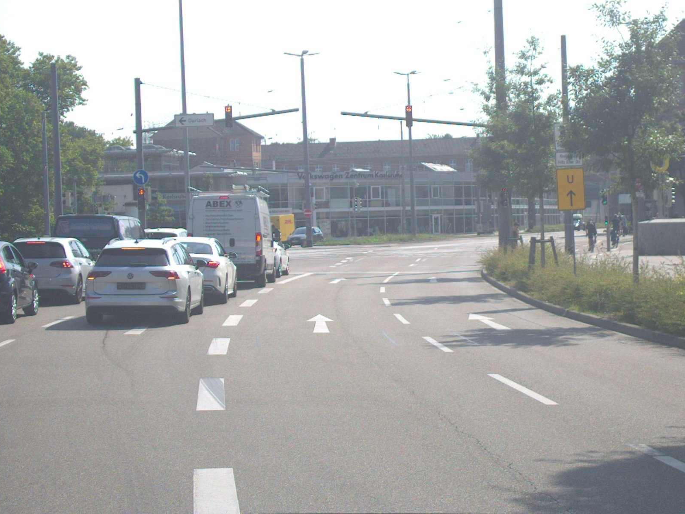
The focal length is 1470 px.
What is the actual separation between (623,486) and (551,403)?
13.6ft

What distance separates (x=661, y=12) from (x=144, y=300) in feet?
32.8

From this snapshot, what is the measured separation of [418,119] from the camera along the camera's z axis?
56.2 m

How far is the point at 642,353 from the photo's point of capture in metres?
18.5

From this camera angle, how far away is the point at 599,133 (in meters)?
25.1

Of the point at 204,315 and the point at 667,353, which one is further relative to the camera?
the point at 204,315

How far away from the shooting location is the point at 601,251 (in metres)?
33.9

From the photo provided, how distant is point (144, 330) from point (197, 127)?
32.9m

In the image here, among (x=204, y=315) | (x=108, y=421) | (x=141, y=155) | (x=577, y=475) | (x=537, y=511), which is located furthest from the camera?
(x=141, y=155)

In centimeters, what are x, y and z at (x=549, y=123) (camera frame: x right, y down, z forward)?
(512, -328, 3625)

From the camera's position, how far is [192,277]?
24594 mm

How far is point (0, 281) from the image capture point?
2492cm

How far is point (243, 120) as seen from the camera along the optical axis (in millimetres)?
55431

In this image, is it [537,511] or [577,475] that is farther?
[577,475]

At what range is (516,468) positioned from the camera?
9707mm

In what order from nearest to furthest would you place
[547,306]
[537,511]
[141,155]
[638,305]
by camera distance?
1. [537,511]
2. [638,305]
3. [547,306]
4. [141,155]

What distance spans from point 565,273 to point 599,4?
924cm

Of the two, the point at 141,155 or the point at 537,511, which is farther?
the point at 141,155

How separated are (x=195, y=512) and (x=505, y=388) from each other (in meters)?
6.67

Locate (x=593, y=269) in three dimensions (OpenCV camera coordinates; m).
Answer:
(5.43, 0.27, 31.66)

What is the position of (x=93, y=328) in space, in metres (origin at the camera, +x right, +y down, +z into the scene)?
(-3.98, 1.14, 23.57)

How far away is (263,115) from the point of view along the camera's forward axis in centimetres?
5591

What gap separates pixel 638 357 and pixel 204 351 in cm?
553
